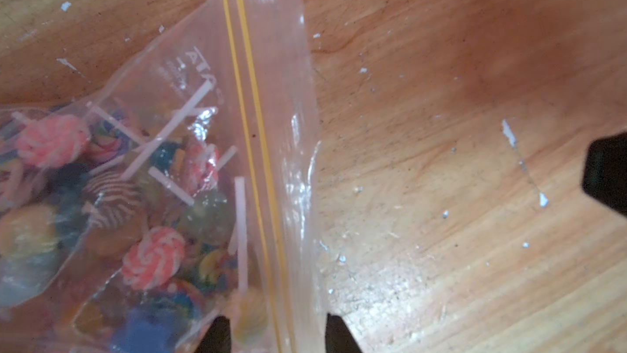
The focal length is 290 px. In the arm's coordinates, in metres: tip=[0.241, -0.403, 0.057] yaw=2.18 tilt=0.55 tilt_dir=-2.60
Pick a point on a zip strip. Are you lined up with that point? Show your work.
Zip strip: at (278, 339)
Spot straight below the gripper: (270, 289)
Error right in the picture ≈ 0.004 m
Error up in the picture ≈ -0.021 m
Picture right, in the arm's axes = (cos(yaw), sin(yaw)) = (cos(2.18), sin(2.18)) = (-0.572, 0.820)
Picture up, in the arm's axes = (-sin(yaw), cos(yaw)) = (-0.820, -0.572)
Move = error right × picture right + error up × picture up = 0.004 × (-0.572, 0.820) + (-0.021) × (-0.820, -0.572) = (0.015, 0.015) m
New position = tip + move = (0.241, -0.403) + (0.015, 0.015) = (0.256, -0.388) m
Length of the move = √(0.015² + 0.015²) = 0.021 m
Lined up (within 0.02 m)? 0.021 ≥ 0.02, so no
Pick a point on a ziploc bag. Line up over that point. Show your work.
Ziploc bag: at (36, 308)
Spot straight below the gripper: (270, 289)
Error right in the picture ≈ -0.091 m
Error up in the picture ≈ 0.000 m
Picture right, in the arm's axes = (cos(yaw), sin(yaw)) = (cos(2.18), sin(2.18)) = (-0.572, 0.820)
Picture up, in the arm's axes = (-sin(yaw), cos(yaw)) = (-0.820, -0.572)
Move = error right × picture right + error up × picture up = -0.091 × (-0.572, 0.820) + 0.000 × (-0.820, -0.572) = (0.052, -0.075) m
New position = tip + move = (0.241, -0.403) + (0.052, -0.075) = (0.293, -0.478) m
Length of the move = √(0.052² + (-0.075)²) = 0.091 m
Lined up before moving (within 0.02 m)? 0.091 ≥ 0.02, so no
